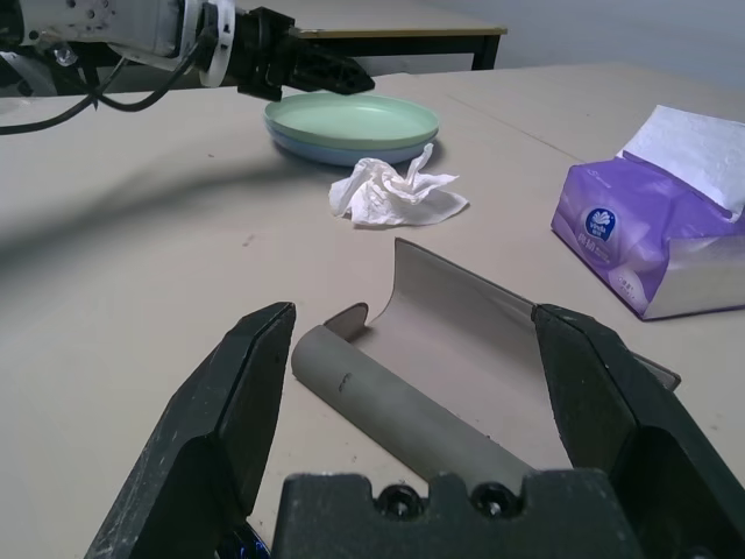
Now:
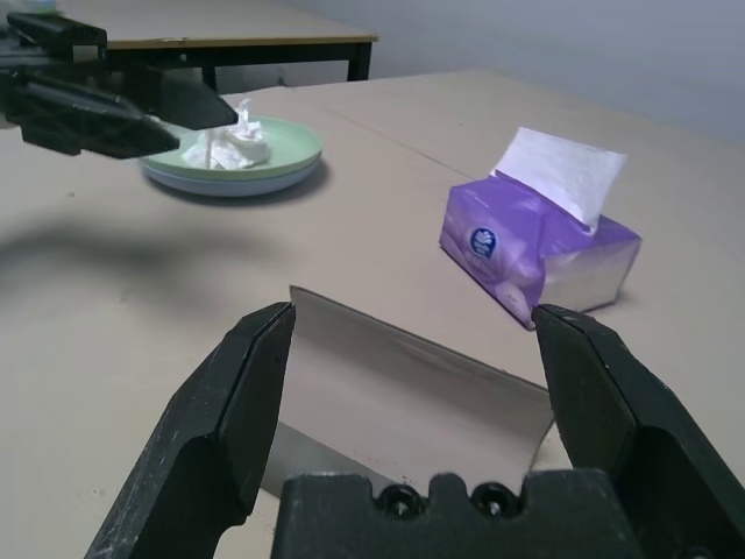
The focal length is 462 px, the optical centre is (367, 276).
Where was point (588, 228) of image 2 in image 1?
[729, 214]
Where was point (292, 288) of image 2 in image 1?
[398, 240]
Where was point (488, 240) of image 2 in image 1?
[606, 221]
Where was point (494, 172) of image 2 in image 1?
[621, 154]
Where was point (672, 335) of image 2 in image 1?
out of view
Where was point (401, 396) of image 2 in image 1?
[492, 361]
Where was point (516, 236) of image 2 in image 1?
[639, 218]
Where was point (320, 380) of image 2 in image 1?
[413, 335]
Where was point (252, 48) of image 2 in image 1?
[379, 39]
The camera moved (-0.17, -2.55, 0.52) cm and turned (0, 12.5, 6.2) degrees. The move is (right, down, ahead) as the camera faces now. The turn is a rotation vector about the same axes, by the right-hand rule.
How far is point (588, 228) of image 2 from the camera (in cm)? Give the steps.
In image 1: (729, 214)
Lens distortion: small
With the camera's turn undone = (729, 214) rotated by (0, -12.5, -6.2) degrees = (581, 193)
Disparity in y = 193 - 228 = -35 px
Pixels from centre = 193 - 276 = -83 px
Depth = (focal length · move down - pixels from centre · move ahead) / disparity = (462 · (-2.55) - (-83) · 0.52) / (-35) = (-1178.1 - (-43.16)) / (-35) = -1134.94 / (-35) = 32.4 cm
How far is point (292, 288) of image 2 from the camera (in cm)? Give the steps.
In image 1: (398, 240)
Lens distortion: small
With the camera's turn undone = (398, 240) rotated by (0, -12.5, -6.2) degrees = (293, 242)
Disparity in y = 242 - 288 = -46 px
Pixels from centre = 242 - 276 = -34 px
Depth = (focal length · move down - pixels from centre · move ahead) / disparity = (462 · (-2.55) - (-34) · 0.52) / (-46) = (-1178.1 - (-17.68)) / (-46) = -1160.42 / (-46) = 25.2 cm
